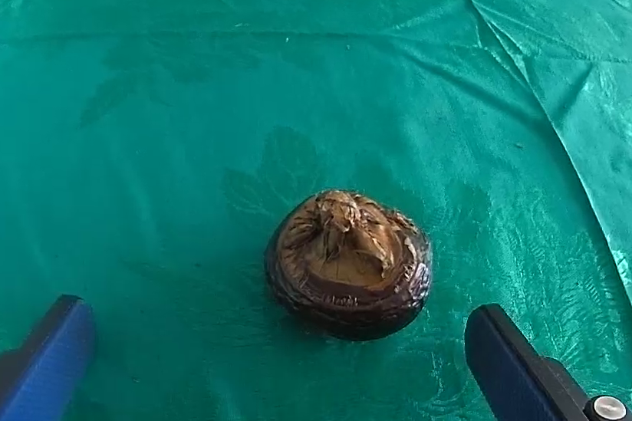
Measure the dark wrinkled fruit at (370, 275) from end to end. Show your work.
Actual span ≈ 3.8 cm
Endpoints: (277, 229), (423, 302)
Span in pixels = √((423 − 277)² + (302 − 229)²) = 163 px
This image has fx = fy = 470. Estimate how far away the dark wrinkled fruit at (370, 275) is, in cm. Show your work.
Depth = focal length × actual span ÷ span in pixels = 470 × 3.8 ÷ 163 = 11.0 cm
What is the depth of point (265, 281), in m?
0.125
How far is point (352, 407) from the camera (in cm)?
10.6
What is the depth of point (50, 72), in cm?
17.0
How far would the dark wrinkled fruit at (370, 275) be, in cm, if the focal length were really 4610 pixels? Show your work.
Depth = focal length × actual span ÷ span in pixels = 4610 × 3.8 ÷ 163 = 107.5 cm
